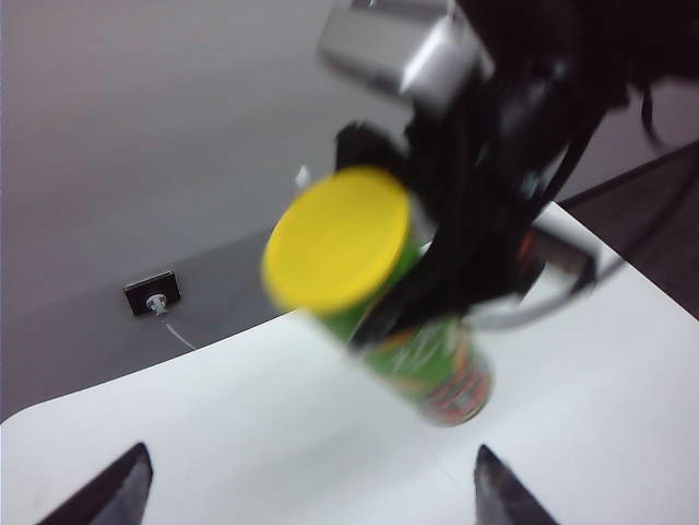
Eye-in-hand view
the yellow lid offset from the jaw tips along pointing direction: 13 centimetres
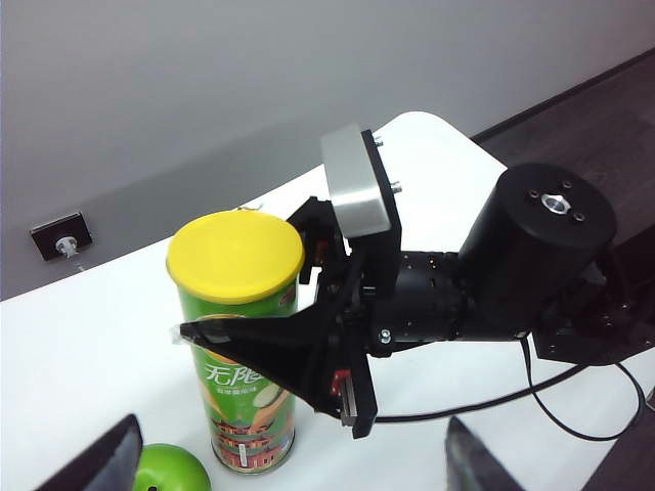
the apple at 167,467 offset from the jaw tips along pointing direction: 13 centimetres
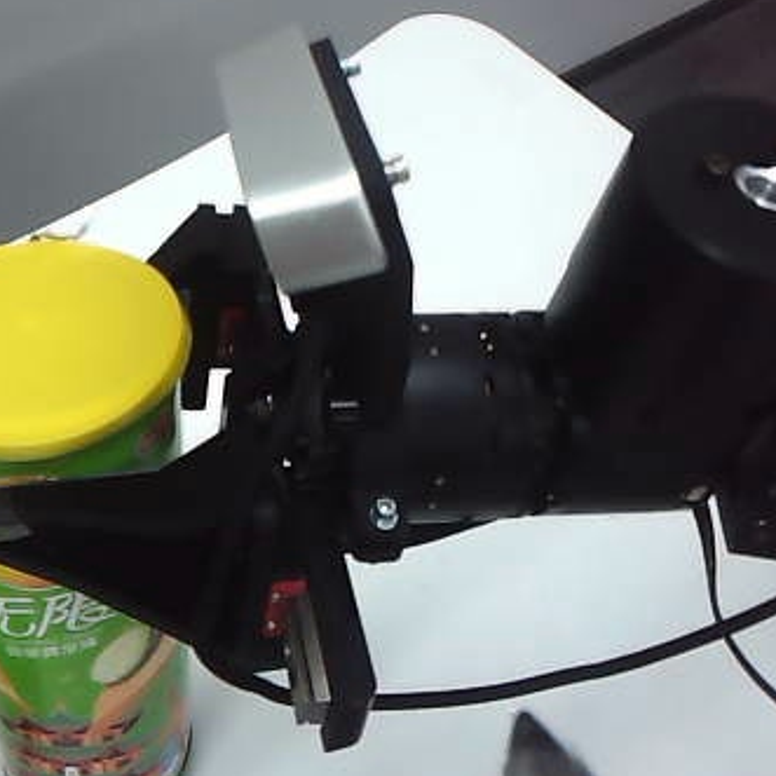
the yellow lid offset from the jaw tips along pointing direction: 14 centimetres
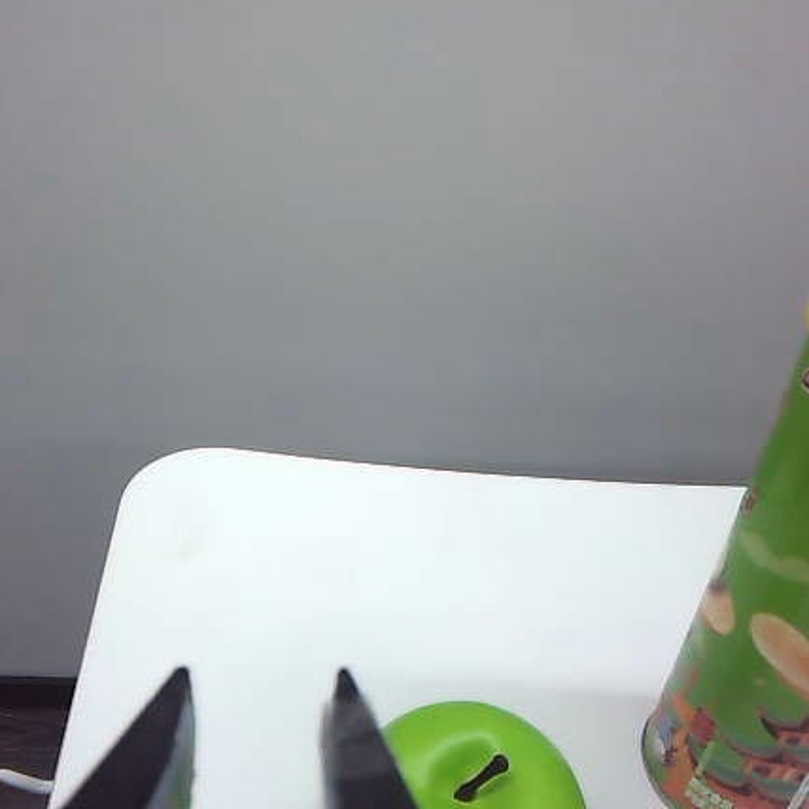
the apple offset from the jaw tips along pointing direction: 11 centimetres
